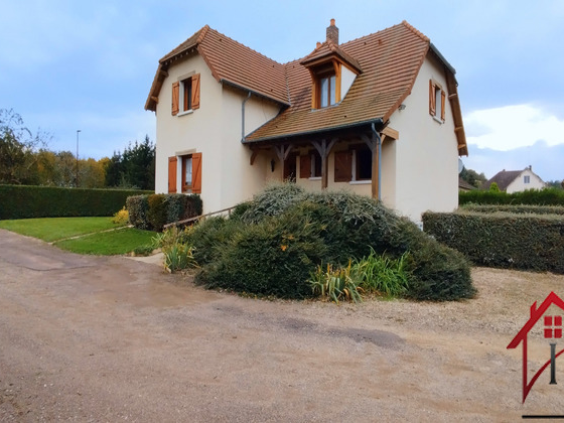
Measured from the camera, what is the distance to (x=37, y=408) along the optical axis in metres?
2.89

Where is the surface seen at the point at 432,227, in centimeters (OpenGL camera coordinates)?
(452, -46, -1038)

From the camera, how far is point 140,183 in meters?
37.1

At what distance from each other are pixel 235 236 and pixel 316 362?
395cm

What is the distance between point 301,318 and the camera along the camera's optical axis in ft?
17.7

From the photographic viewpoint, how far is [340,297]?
6.45 m

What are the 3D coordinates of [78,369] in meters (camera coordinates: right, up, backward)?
(-2.03, -1.57, -3.62)

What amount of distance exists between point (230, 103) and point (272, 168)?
3.20 meters

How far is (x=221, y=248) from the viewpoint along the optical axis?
7.67 meters

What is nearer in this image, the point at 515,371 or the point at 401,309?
the point at 515,371

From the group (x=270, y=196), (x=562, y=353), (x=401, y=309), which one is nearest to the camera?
(x=562, y=353)

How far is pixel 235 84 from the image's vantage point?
44.0ft

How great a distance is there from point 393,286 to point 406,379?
11.1 feet

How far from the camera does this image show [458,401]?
117 inches

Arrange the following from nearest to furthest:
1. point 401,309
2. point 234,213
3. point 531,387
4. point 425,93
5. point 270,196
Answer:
1. point 531,387
2. point 401,309
3. point 270,196
4. point 234,213
5. point 425,93

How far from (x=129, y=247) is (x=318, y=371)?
9464mm

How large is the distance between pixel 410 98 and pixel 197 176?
8.61m

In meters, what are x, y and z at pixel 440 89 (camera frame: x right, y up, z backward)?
(6.77, 5.22, -14.73)

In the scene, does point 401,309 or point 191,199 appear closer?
point 401,309

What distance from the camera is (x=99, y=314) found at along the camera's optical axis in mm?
5451

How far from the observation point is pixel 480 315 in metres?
5.55

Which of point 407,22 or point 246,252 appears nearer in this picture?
point 246,252

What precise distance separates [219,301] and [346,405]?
372 cm
